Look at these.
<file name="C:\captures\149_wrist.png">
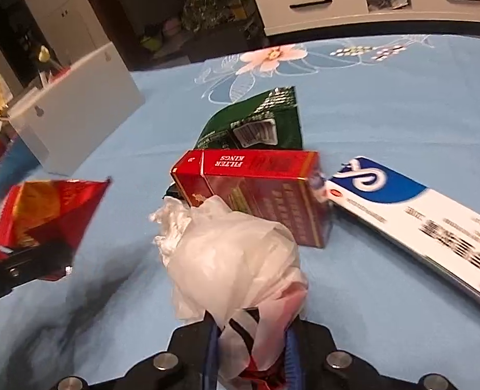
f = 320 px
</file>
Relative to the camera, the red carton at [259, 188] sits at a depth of 0.172 metres.
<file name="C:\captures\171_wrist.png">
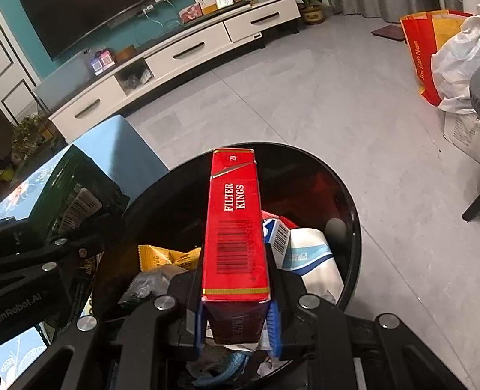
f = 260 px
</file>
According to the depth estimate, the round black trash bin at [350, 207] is 0.153 metres from the camera.
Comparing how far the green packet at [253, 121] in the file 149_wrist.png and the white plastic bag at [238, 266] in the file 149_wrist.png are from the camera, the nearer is the white plastic bag.
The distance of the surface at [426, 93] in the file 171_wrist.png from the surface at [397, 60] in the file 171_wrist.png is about 0.424 metres.
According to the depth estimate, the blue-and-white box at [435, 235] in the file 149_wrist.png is 0.137 metres from the camera.
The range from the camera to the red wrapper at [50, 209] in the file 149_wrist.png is 0.169 metres.
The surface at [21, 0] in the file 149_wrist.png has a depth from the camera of 2.367 metres.
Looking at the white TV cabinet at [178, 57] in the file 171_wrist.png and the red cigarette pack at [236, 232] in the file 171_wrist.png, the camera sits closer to the red cigarette pack.
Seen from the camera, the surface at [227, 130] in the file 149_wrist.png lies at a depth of 0.218 metres.
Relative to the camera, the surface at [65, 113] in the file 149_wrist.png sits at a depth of 0.388 metres.
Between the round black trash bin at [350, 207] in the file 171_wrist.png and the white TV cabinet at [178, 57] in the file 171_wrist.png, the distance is 1.804 metres.
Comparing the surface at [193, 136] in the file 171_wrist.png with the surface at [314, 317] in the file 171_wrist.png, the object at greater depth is the surface at [193, 136] in the file 171_wrist.png.
